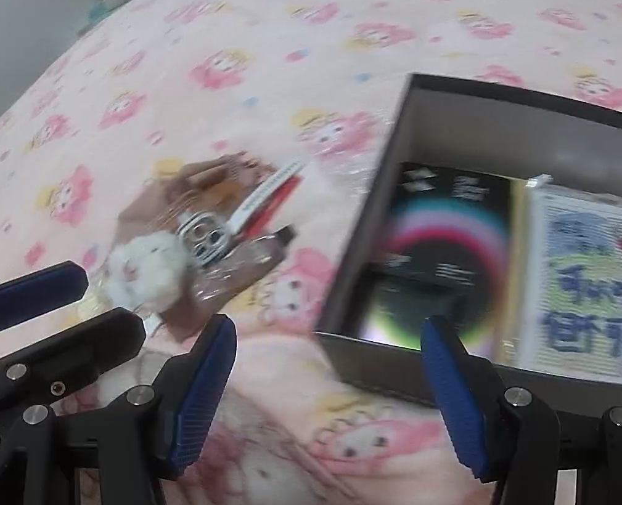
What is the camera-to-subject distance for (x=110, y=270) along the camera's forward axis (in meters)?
0.361

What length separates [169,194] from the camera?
14.67 inches

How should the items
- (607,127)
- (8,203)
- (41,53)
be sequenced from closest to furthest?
(607,127) → (8,203) → (41,53)

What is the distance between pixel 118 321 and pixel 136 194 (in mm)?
334

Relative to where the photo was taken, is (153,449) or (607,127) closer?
(153,449)

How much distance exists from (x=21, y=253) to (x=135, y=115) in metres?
0.248

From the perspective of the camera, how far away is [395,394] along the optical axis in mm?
242

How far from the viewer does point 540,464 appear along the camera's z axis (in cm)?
5.3

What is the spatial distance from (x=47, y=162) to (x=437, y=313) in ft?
1.823

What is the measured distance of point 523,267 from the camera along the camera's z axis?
25.4cm

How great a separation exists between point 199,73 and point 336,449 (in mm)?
494

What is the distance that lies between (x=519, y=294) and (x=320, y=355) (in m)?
0.156

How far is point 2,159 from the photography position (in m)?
0.516

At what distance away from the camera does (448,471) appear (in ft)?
0.668

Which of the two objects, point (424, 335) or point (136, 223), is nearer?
point (424, 335)

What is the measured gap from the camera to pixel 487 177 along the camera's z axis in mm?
297

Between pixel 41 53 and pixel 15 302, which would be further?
pixel 41 53

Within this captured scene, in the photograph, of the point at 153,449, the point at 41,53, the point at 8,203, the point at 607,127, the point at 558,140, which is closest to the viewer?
the point at 153,449

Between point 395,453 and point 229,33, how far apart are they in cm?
59.0

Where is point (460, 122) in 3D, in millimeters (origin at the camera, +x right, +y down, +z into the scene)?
(134, -116, 309)

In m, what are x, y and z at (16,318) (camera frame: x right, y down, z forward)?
(-0.127, 0.031, 0.127)

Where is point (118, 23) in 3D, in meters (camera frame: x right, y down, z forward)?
(-0.485, -0.549, 0.723)

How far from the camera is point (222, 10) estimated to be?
0.542 m
